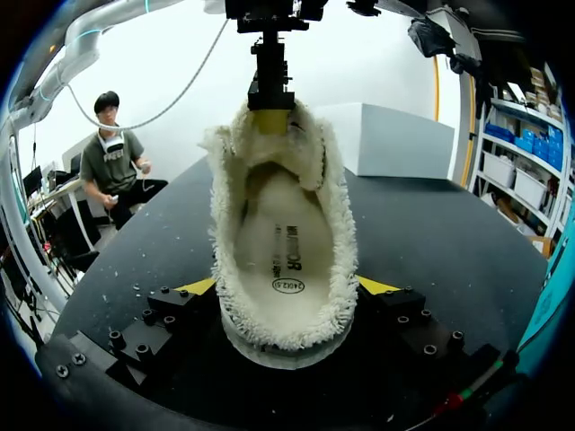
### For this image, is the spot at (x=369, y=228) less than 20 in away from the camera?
yes

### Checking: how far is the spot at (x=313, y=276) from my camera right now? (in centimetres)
about 10.3 cm

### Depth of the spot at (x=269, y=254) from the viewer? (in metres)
about 0.119 m

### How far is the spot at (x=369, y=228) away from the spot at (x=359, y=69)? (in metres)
about 1.589 m

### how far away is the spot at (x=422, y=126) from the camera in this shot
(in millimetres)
about 299 mm

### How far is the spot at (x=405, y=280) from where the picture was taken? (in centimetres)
about 12.1 cm

